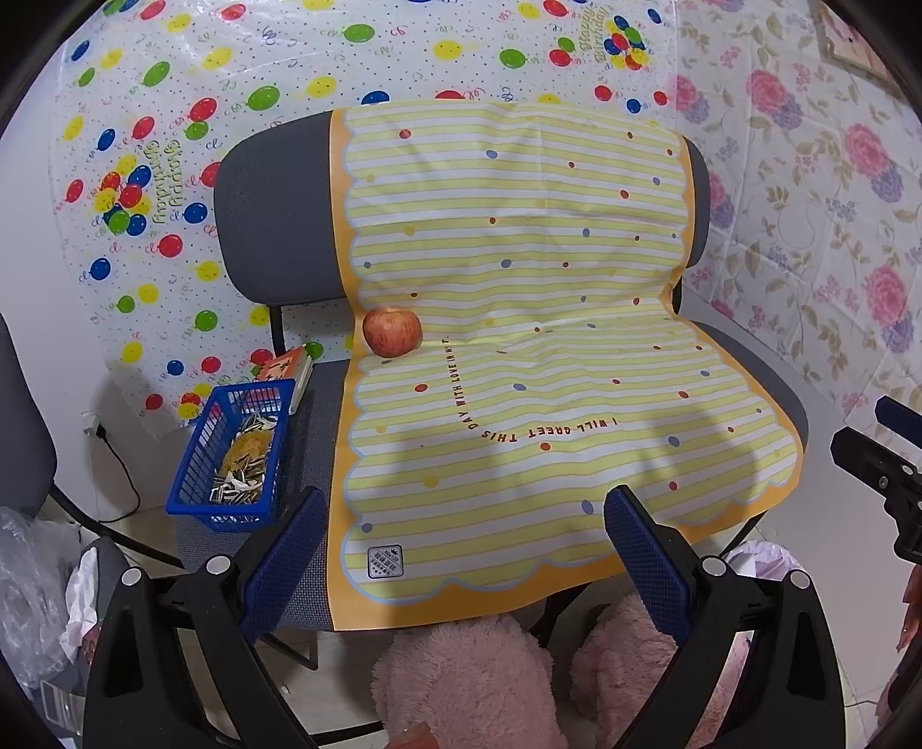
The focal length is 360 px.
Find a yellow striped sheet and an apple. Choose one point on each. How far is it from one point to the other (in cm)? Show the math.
Yellow striped sheet: at (517, 288), depth ≈ 50.7 cm
Apple: at (392, 333), depth ≈ 45.7 cm
Offset across the image ≈ 19.0 cm
Depth offset = 50.7 - 45.7 = 5.0 cm
Straight-line distance = √(offset across the image² + depth offset²) = √(19.0² + 5.0²) = 19.6 cm
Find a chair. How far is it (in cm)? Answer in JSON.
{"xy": [269, 241], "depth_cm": 39.9}
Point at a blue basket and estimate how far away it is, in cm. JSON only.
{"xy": [189, 491], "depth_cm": 24.0}
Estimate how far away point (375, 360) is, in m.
0.481
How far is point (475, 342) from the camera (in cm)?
52.2
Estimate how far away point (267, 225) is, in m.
0.388
